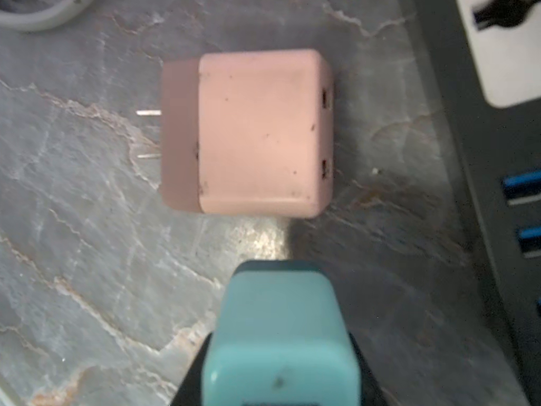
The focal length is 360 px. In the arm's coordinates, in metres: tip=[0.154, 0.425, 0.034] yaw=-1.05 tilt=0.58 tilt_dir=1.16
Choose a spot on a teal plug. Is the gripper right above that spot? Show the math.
Teal plug: pixel (279, 376)
Where the gripper would land: (297, 315)
Offset right in the picture: about 0.015 m, ignoring height (the point only appears left of the landing spot because of the viewpoint)
Offset up in the picture: about 0.017 m, ignoring height (the point only appears below the landing spot because of the viewpoint)
Picture right, in the arm's axes = (cos(yaw), sin(yaw)) = (cos(-1.05), sin(-1.05)) = (0.498, -0.867)
Picture up, in the arm's axes = (-sin(yaw), cos(yaw)) = (0.867, 0.498)
Move = offset right * picture right + offset up * picture up = 0.015 * (0.498, -0.867) + 0.017 * (0.867, 0.498) = (0.022, -0.005) m
New position = tip + move = (0.154, 0.425) + (0.022, -0.005) = (0.176, 0.420) m
Length of the move = sqrt(0.022^2 + (-0.005)^2) = 0.023 m
Lined up (within 0.02 m)? 0.023 >= 0.02, so no
